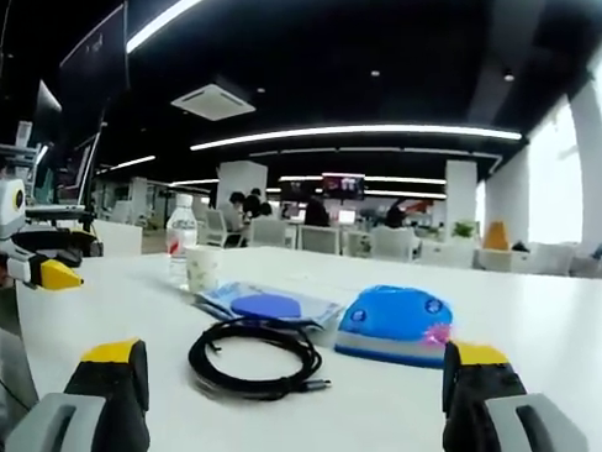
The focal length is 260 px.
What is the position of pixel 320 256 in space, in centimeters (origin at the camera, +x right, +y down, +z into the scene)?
(8.7, 13.6, 117.5)

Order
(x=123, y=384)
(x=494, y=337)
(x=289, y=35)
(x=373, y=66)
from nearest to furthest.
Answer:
(x=123, y=384) → (x=494, y=337) → (x=289, y=35) → (x=373, y=66)

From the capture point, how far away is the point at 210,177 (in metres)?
4.99

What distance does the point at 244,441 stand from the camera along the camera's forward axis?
0.401 feet

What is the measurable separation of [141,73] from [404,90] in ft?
12.14

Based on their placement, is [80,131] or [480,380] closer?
[480,380]

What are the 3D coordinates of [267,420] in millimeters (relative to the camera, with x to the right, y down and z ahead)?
(-22, 137, 147)

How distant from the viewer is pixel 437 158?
465.1 centimetres

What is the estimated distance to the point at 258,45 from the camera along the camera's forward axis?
2.48 meters

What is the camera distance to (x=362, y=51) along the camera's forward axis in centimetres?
252.2

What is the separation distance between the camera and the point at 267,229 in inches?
134.08

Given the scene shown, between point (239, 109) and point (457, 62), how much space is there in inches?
121.01

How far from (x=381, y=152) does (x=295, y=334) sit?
505.4 centimetres

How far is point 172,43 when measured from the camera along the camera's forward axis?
2244 mm

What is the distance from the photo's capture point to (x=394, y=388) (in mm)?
193

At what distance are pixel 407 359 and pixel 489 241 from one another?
3607mm

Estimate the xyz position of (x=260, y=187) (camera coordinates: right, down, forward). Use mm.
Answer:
(-759, -743, 4937)

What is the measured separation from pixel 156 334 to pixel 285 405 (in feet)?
0.58

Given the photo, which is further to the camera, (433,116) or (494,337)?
(433,116)

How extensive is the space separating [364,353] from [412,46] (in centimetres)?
322.0

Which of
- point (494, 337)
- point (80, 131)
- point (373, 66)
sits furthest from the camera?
point (373, 66)

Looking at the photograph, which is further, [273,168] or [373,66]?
[273,168]

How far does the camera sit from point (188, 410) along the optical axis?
0.14m
